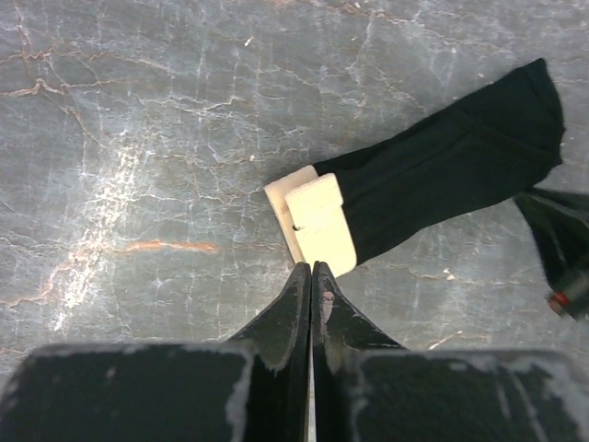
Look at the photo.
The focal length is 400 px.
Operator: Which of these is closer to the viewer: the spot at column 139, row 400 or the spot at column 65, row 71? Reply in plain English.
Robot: Comparing the spot at column 139, row 400 with the spot at column 65, row 71, the nearer to the camera is the spot at column 139, row 400.
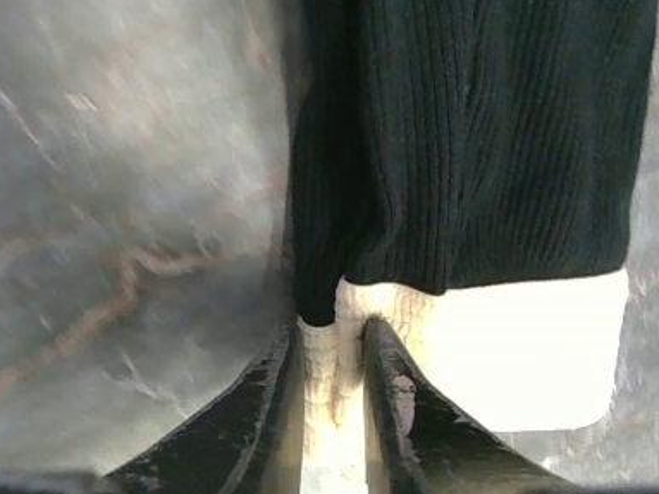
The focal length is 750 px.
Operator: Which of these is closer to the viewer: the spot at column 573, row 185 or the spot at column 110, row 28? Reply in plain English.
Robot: Comparing the spot at column 573, row 185 with the spot at column 110, row 28, the nearer to the camera is the spot at column 110, row 28.
